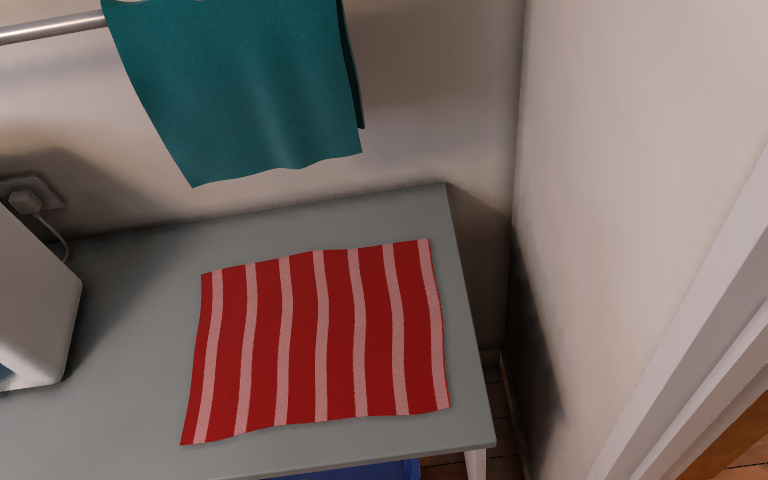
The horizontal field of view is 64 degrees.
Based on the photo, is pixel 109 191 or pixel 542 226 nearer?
pixel 542 226

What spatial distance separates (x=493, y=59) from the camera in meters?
0.924

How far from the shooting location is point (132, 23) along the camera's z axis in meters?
0.624

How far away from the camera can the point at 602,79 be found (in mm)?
588

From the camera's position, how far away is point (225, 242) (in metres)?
1.121

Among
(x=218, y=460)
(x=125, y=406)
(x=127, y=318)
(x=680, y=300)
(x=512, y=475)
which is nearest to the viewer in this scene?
(x=680, y=300)

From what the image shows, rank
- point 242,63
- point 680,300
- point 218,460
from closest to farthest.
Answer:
1. point 680,300
2. point 242,63
3. point 218,460

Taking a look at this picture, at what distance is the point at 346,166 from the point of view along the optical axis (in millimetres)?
1083

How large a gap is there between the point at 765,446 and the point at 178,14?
1.714 m

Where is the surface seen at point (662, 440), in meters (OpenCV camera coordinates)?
(0.296, 0.213, 0.659)

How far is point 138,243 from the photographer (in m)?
1.146

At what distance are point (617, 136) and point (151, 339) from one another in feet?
2.613

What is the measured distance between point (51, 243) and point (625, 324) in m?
1.038

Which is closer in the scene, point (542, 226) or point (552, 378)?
point (542, 226)

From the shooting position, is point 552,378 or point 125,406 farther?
point 552,378

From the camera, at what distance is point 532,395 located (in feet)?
4.431

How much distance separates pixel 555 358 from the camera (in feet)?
3.375

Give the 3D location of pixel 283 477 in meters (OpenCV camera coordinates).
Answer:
(-0.277, 0.654, 1.707)

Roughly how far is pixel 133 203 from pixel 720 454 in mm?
1212

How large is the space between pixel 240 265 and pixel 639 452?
689 mm

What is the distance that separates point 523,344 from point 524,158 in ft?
1.653

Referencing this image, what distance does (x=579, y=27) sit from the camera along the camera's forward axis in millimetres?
633

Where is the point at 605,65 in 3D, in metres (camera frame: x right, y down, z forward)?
(0.205, -0.162, 0.574)
